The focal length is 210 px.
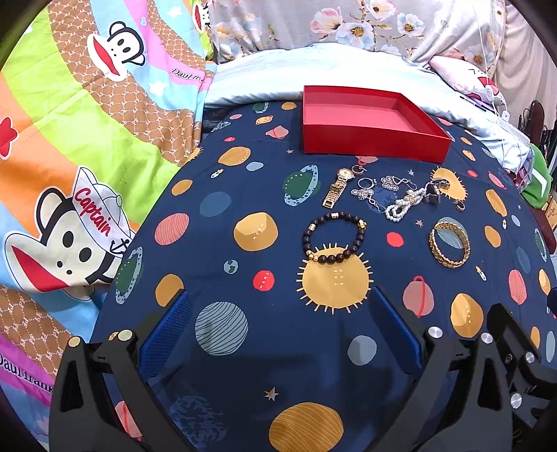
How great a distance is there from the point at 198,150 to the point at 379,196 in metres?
0.309

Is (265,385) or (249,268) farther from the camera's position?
(249,268)

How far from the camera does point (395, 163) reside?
10.68 inches

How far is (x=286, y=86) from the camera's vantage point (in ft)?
1.472

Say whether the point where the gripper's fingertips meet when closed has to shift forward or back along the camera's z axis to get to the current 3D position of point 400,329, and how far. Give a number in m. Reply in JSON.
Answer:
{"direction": "back", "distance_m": 0.059}

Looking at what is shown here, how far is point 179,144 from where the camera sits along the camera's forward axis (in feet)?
1.289

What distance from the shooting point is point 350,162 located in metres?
0.279

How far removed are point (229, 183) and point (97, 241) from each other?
22.6cm

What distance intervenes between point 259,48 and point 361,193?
47.11 inches

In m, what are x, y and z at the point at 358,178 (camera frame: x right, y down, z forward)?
(0.104, -0.063, 0.262)

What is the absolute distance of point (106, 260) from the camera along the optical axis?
0.771 ft

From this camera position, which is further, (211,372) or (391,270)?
(391,270)

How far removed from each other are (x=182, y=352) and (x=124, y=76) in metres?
0.549

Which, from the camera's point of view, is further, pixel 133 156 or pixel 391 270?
pixel 133 156

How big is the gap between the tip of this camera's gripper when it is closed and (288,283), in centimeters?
5.4

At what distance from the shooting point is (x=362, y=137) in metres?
0.263

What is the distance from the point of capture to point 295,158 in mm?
298

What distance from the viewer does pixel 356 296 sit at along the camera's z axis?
0.167 metres

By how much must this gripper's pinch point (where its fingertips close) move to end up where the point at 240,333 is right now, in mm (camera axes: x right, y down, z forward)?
(-30, 52, 25)

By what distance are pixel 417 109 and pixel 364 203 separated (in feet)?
0.963

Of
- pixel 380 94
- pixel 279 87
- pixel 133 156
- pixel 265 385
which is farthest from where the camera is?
pixel 279 87

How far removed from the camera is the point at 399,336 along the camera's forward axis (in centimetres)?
7.2

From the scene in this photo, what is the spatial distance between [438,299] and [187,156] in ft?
1.481

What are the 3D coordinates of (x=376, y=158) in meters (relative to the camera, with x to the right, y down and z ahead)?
(0.142, -0.098, 0.278)

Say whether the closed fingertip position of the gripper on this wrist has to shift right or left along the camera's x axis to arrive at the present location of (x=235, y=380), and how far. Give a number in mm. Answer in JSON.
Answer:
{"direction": "left", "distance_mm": 32}

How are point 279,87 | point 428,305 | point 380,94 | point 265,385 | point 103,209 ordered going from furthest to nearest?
point 279,87
point 380,94
point 103,209
point 428,305
point 265,385

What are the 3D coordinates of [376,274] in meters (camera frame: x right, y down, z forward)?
(0.089, 0.045, 0.178)
